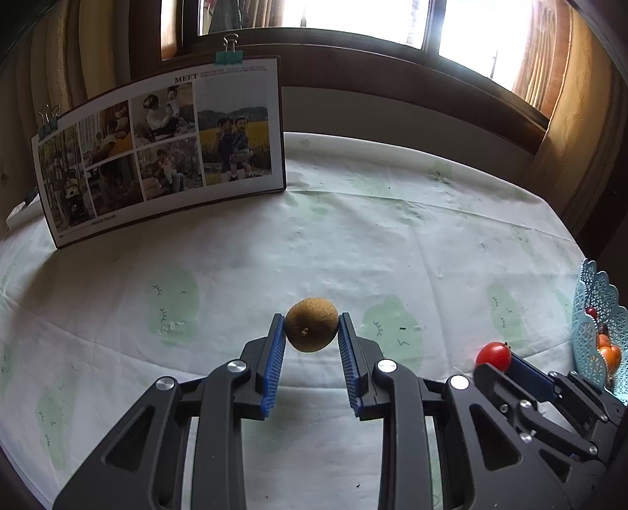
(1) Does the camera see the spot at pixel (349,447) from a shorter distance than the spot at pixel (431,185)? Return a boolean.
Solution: true
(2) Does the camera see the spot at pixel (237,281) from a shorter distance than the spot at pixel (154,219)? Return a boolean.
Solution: true
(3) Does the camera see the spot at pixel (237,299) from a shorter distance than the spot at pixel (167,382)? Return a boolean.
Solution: false
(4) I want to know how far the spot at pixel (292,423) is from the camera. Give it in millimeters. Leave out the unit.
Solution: 108
